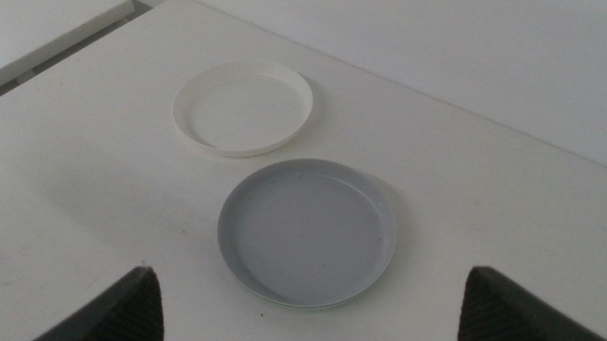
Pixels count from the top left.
Point (346, 128) lies at roughly 64.8 cm from the camera.
The z-distance from the camera to point (488, 96) is 63.7 cm.
Along the camera's viewing axis, point (333, 122) is 65.7 cm out.
The estimated depth of point (475, 101) from the camera is 65.3 cm.
Point (532, 202) lies at roughly 56.3 cm from the camera.
